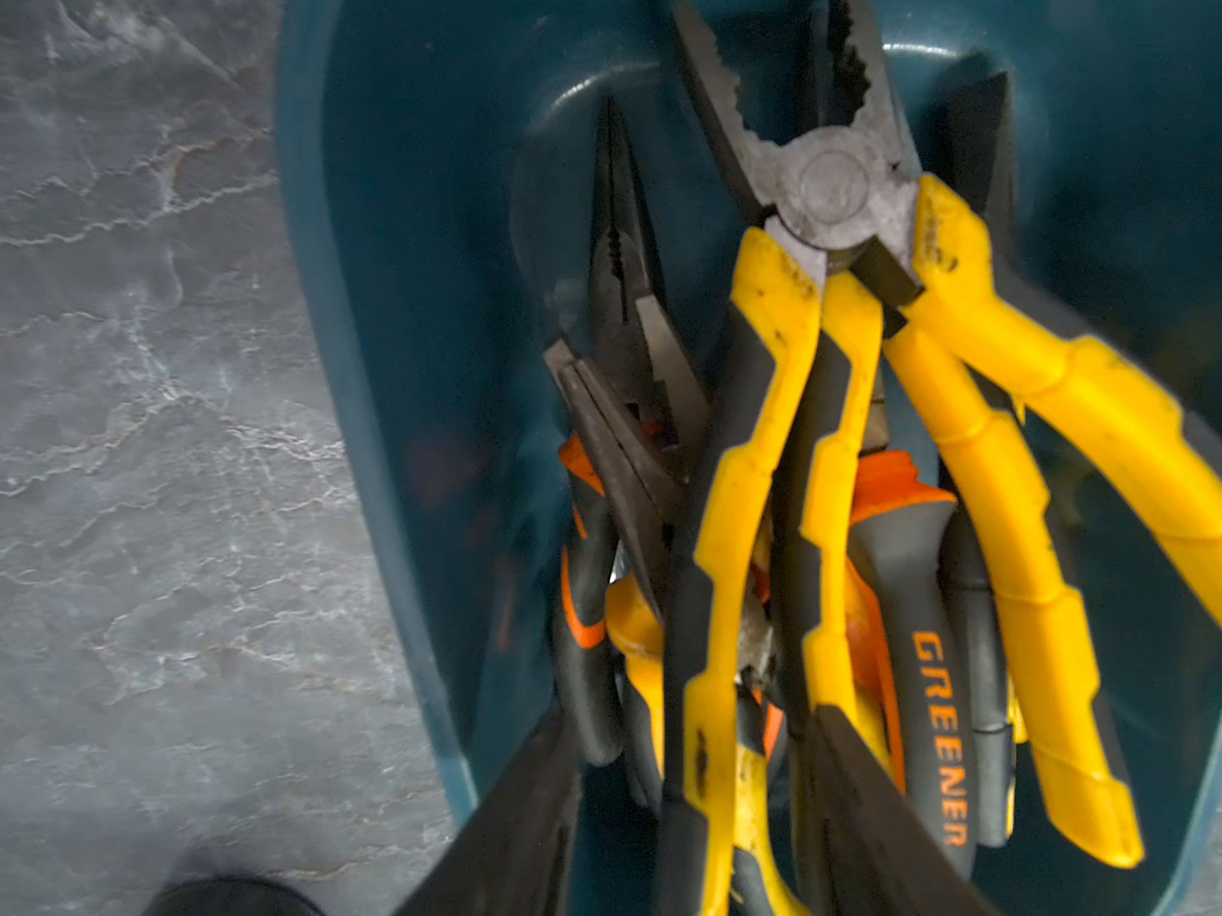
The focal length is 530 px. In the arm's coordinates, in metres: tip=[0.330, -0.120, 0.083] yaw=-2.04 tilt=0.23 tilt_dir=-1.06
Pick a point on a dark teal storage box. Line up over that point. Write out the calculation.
Dark teal storage box: at (1211, 96)
Where the gripper would land: (681, 737)
Gap right in the image ≈ 0.100 m
Gap up in the image ≈ 0.105 m
Image right, in the arm's axes = (cos(yaw), sin(yaw)) = (cos(-2.04), sin(-2.04)) = (-0.452, -0.892)
Image up, in the arm's axes = (-sin(yaw), cos(yaw)) = (0.892, -0.452)
Move = gap right × image right + gap up × image up = 0.100 × (-0.452, -0.892) + 0.105 × (0.892, -0.452) = (0.048, -0.137) m
New position = tip + move = (0.330, -0.120) + (0.048, -0.137) = (0.378, -0.257) m
Distance to move = √(0.048² + (-0.137)²) = 0.145 m
Already lined up (within 0.02 m)? 0.145 ≥ 0.02, so no
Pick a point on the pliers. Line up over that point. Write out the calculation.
Pliers: at (844, 223)
Where the gripper would land: (681, 737)
Gap right in the image ≈ 0.027 m
Gap up in the image ≈ 0.082 m
Image right, in the arm's axes = (cos(yaw), sin(yaw)) = (cos(-2.04), sin(-2.04)) = (-0.452, -0.892)
Image up, in the arm's axes = (-sin(yaw), cos(yaw)) = (0.892, -0.452)
Move = gap right × image right + gap up × image up = 0.027 × (-0.452, -0.892) + 0.082 × (0.892, -0.452) = (0.061, -0.061) m
New position = tip + move = (0.330, -0.120) + (0.061, -0.061) = (0.391, -0.181) m
Distance to move = √(0.061² + (-0.061)²) = 0.086 m
Already lined up (within 0.02 m)? 0.086 ≥ 0.02, so no
